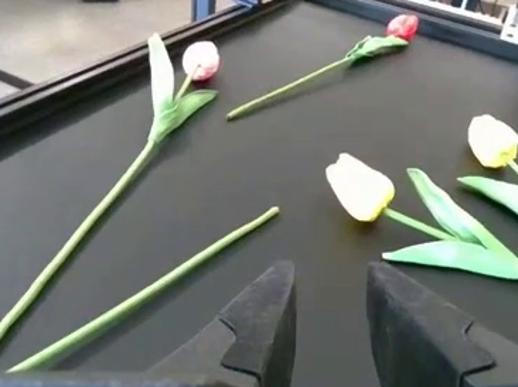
Operator: What planar nudge makes the fingers point straight at the bare green stem? (in inches)
Robot: left by 3.2; down by 2.5
Operator: What advance is still needed to bring the fingertips level with the yellow tulip? (in inches)
Robot: 6.8
Operator: distance from camera to the bare green stem? (in inches)
Robot: 9.2
Operator: Would you need to slide right to line up with the yellow tulip? True or false?
Robot: true
